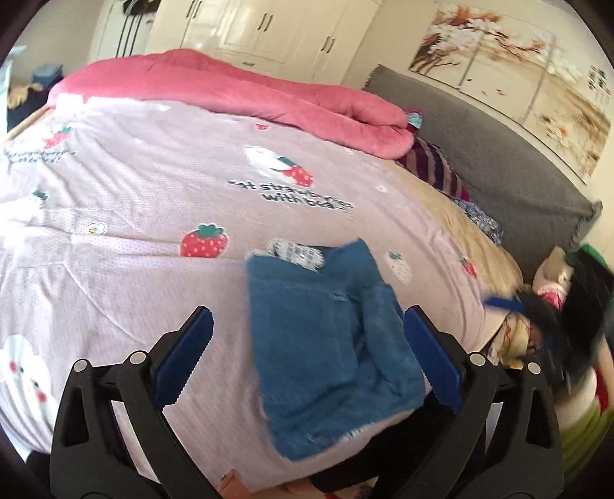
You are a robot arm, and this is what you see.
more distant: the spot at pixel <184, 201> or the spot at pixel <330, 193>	The spot at pixel <330, 193>
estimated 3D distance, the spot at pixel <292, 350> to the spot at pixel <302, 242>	18 cm
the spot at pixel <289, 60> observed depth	206 cm
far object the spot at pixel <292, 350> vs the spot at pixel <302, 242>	The spot at pixel <302, 242>
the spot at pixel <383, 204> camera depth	53 cm
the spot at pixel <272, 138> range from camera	56 cm
